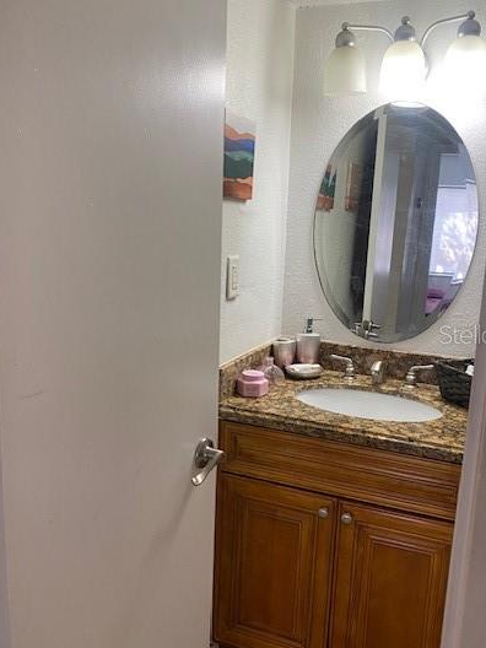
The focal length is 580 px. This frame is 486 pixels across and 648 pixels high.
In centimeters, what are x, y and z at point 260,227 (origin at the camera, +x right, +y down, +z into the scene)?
(6, -32, 192)

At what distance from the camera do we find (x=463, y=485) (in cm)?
42

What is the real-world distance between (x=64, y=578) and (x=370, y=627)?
1.06 metres

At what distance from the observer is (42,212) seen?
0.74 meters

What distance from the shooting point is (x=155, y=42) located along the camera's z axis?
0.93 meters

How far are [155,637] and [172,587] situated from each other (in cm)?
10

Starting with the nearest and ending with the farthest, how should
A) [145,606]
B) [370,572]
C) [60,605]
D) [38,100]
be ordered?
[38,100]
[60,605]
[145,606]
[370,572]

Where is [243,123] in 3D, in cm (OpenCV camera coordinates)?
(0, -59, 170)

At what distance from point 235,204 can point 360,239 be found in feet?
1.71

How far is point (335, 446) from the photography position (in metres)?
1.55

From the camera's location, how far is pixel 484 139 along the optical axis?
71.1 inches

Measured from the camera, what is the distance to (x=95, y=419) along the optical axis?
0.89 metres

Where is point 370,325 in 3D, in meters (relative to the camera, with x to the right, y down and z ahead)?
(0.45, 0.01, 2.03)

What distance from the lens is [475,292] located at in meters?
1.88

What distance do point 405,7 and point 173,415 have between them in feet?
5.06

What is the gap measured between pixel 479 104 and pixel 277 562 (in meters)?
1.53

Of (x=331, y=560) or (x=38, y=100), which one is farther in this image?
(x=331, y=560)

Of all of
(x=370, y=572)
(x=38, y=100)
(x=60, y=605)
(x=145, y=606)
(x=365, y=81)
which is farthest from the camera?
(x=365, y=81)

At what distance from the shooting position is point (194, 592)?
128cm

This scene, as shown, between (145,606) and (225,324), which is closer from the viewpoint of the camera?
(145,606)

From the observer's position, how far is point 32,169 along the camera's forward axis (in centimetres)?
72

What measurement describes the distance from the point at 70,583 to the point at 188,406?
388 mm

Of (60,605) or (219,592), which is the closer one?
(60,605)
